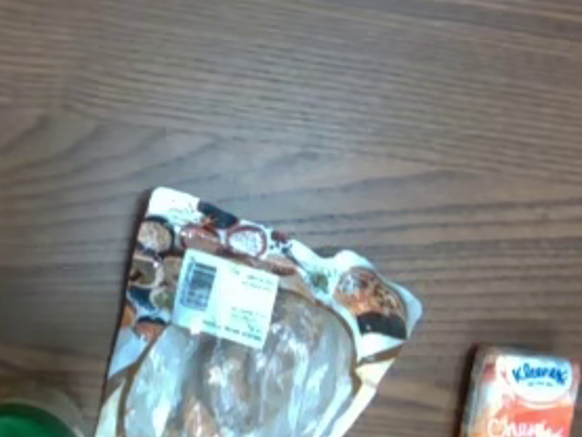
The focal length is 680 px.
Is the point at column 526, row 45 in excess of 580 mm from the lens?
no
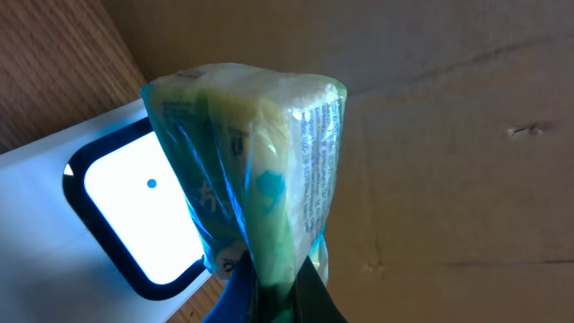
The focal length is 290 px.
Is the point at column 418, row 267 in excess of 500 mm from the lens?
no
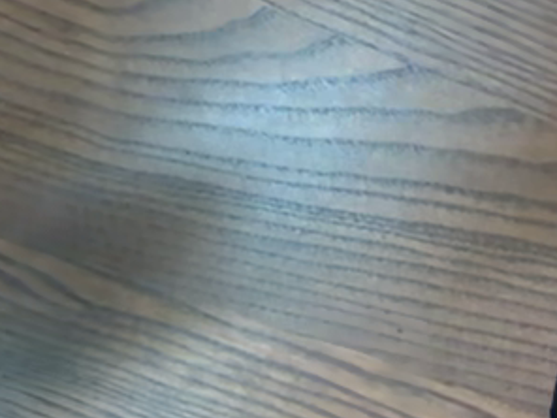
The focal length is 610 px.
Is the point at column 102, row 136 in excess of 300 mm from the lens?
no
